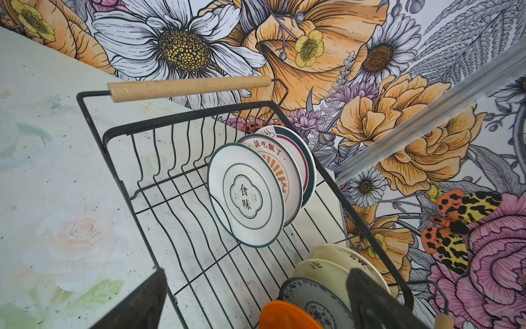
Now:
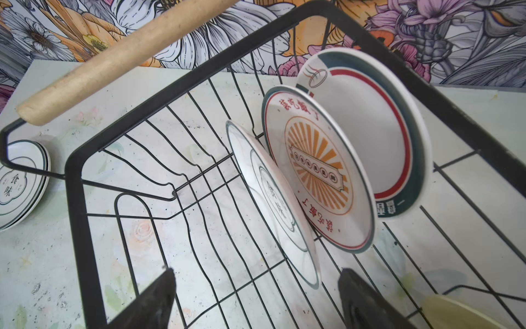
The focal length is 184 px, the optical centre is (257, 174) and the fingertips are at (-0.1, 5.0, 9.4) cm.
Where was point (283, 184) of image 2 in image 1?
[270, 180]
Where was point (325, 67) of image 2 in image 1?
[274, 132]
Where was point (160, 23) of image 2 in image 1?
[216, 82]
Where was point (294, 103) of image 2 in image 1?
[265, 144]
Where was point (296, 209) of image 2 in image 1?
[275, 194]
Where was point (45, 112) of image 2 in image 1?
[129, 97]
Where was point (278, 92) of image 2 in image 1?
[257, 136]
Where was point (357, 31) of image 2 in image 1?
[287, 121]
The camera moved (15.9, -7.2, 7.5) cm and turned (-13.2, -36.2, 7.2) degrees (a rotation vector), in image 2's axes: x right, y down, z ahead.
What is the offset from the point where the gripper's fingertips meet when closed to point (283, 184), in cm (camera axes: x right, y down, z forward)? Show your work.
Match in image 1: (270, 180)
Lens distortion: small
With the camera's turn undone = (270, 180) rotated by (13.2, 36.2, -7.2) degrees = (413, 119)
Parallax in x = 413 - 283 = 130 px
Pixels from centre = 413 - 257 = 156 px
Depth = (focal length * move right - pixels from centre * move ahead) / parallax = (184 * 15.9 - 156 * 7.5) / 130 = (2925.6 - 1170) / 130 = 1755.6 / 130 = 13.5 cm
Right of the camera = (x - centre x) * depth / focal length = (283 - 257) * 13.5 / 184 = 1.9 cm
Down from the camera = (y - centre y) * depth / focal length = (184 - 174) * 13.5 / 184 = 0.7 cm
Offset = (right, down, depth) - fingertips = (1.9, 0.7, 13.5) - (-0.1, 5.0, 9.4) = (2.0, -4.3, 4.1) cm
Between the fingers? no
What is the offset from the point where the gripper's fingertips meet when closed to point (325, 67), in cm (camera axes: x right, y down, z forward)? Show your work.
Match in image 1: (274, 132)
Lens distortion: small
With the camera's turn undone = (274, 132) rotated by (13.2, 36.2, -7.2) degrees = (418, 47)
Parallax in x = 418 - 325 = 93 px
Pixels from centre = 418 - 257 = 161 px
Depth = (focal length * move right - pixels from centre * move ahead) / parallax = (184 * 15.9 - 161 * 7.5) / 93 = (2925.6 - 1207.5) / 93 = 1718.1 / 93 = 18.5 cm
Right of the camera ≈ 6.9 cm
Down from the camera ≈ -10.0 cm
Offset = (right, down, depth) - fingertips = (6.9, -10.0, 18.5) - (-0.1, 5.0, 9.4) = (7.0, -15.0, 9.1) cm
Between the fingers? no
